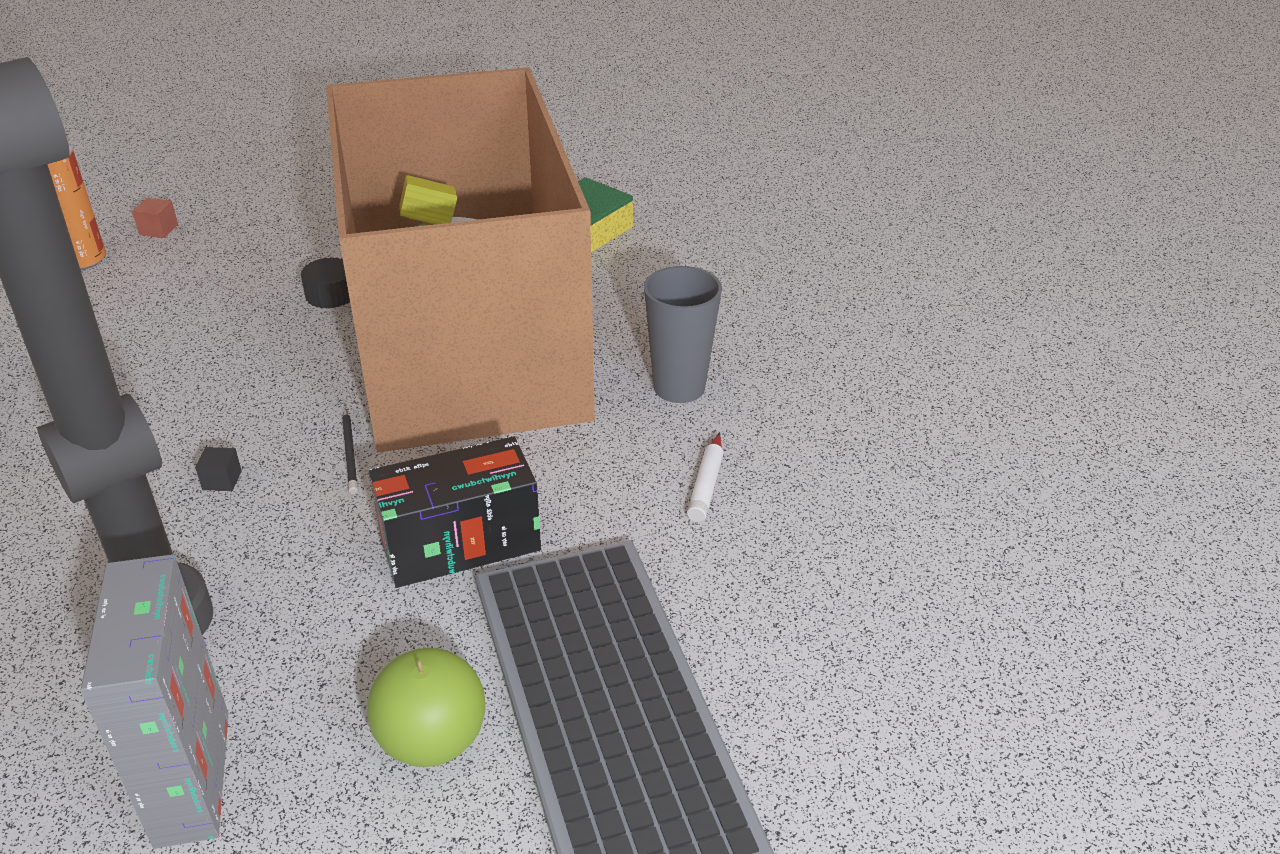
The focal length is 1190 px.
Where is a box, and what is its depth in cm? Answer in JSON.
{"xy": [456, 510], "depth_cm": 91.0}
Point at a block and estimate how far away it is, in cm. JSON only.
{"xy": [427, 201], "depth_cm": 112.7}
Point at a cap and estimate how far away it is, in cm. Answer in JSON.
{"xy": [325, 283], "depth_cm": 122.7}
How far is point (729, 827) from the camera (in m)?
0.76
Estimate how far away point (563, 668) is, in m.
0.85
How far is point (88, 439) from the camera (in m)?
0.76
